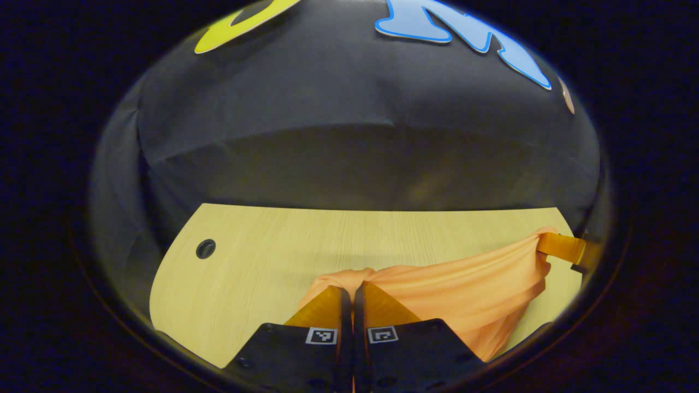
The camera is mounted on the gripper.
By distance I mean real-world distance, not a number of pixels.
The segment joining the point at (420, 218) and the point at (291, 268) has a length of 0.313 meters.
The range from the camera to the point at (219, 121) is 0.225 meters.
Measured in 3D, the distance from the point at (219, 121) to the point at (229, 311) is 0.408 meters.
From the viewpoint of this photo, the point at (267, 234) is 0.359 meters away.
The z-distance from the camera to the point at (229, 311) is 0.202 meters.
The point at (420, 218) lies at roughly 0.394 meters from the camera.
